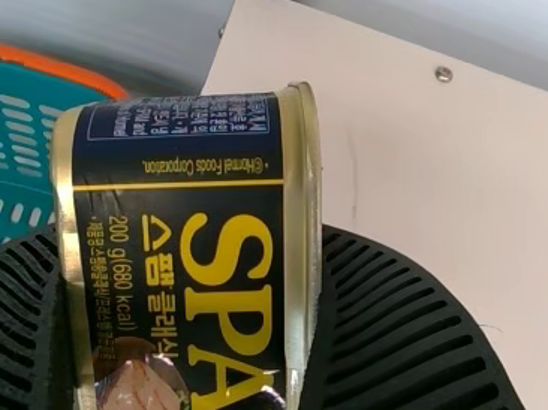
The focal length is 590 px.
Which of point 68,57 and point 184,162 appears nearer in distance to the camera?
point 184,162

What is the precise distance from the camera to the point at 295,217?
4.19 inches

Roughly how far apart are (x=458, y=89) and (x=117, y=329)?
1.325 feet

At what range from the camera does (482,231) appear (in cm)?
41.5

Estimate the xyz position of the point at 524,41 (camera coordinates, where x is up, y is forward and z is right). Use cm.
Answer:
(13.3, 48.7, 20.3)

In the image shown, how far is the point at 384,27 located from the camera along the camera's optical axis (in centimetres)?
50.7

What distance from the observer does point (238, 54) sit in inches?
16.70

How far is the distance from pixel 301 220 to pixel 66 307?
0.154 feet

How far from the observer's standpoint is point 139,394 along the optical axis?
11.2 cm

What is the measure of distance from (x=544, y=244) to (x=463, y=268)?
2.72 inches

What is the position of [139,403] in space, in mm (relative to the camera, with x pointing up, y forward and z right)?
(-39, 112, -26)

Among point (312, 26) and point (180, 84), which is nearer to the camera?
point (312, 26)

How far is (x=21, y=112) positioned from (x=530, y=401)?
43.6 cm

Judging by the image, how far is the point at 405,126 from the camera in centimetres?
43.3

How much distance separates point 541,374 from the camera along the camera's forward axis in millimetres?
385

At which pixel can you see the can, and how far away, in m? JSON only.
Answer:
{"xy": [180, 306], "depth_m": 0.108}

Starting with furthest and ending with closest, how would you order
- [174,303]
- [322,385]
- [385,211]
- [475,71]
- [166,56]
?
1. [166,56]
2. [475,71]
3. [385,211]
4. [174,303]
5. [322,385]

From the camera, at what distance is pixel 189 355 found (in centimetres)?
11.0
